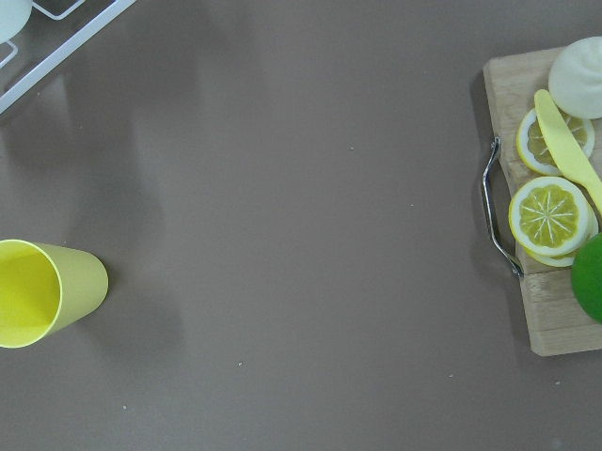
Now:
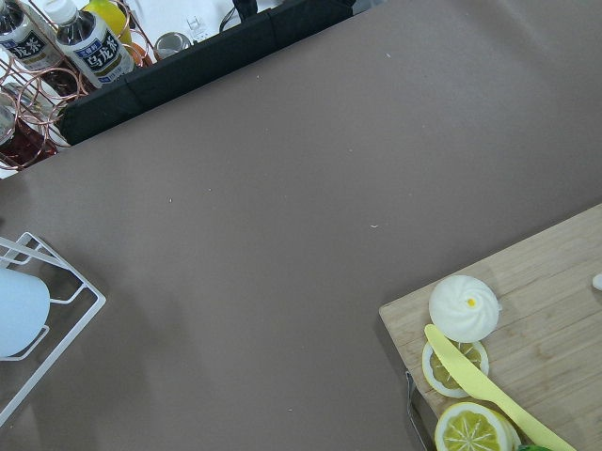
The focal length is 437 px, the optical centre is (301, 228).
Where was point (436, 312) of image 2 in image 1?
[562, 72]
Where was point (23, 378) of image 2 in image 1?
[55, 43]
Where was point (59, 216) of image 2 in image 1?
out of view
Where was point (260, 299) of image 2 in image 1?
[346, 19]
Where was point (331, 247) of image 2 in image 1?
out of view
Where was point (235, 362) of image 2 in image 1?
[302, 83]
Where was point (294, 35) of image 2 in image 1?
out of view
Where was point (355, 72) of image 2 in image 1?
out of view
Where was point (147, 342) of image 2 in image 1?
[203, 37]
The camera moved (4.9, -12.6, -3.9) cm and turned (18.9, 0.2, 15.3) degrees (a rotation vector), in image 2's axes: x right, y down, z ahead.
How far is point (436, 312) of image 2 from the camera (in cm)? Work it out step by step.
Same point in image 1: (562, 72)
Lens distortion: small
With the camera's turn undone = (562, 72) rotated by (-18.9, -0.2, -15.3) degrees = (511, 164)
Disparity in y = 164 − 312 = -148 px
Pixels from centre = 164 − 228 = -64 px
Depth = (focal length × move down − pixels from centre × move ahead) ÷ disparity = (437 × (-12.6) − (-64) × (-3.9)) ÷ (-148) = (-5506.2 − 249.6) ÷ (-148) = -5755.8 ÷ (-148) = 38.9 cm
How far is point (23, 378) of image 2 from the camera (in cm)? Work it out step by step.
Same point in image 1: (55, 43)
Lens distortion: small
With the camera's turn undone = (55, 43) rotated by (-18.9, -0.2, -15.3) degrees = (47, 261)
Disparity in y = 261 − 378 = -117 px
Pixels from centre = 261 − 228 = 33 px
Depth = (focal length × move down − pixels from centre × move ahead) ÷ disparity = (437 × (-12.6) − 33 × (-3.9)) ÷ (-117) = (-5506.2 − (-128.7)) ÷ (-117) = -5377.5 ÷ (-117) = 46.0 cm
